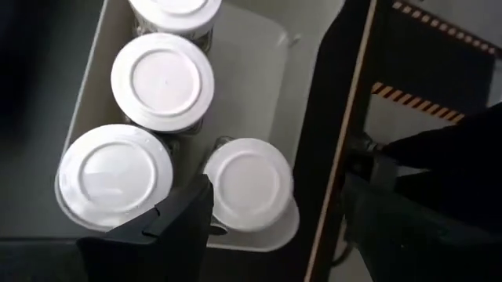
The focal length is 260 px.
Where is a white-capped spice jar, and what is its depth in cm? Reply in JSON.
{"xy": [246, 168], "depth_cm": 11.7}
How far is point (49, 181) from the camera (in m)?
0.193
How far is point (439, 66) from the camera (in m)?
1.350
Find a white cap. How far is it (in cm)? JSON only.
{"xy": [162, 77], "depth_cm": 11.0}
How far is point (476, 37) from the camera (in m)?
1.408
